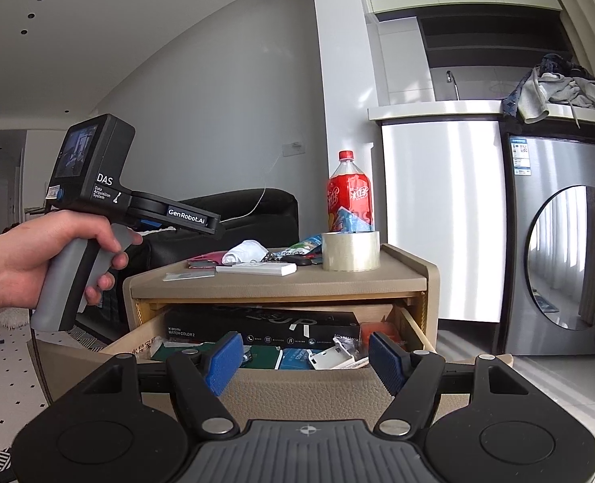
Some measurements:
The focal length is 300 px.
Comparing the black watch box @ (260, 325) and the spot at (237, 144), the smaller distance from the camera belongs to the black watch box @ (260, 325).
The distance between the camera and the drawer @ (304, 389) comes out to 15.1 cm.
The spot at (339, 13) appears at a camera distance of 118.5 cm.
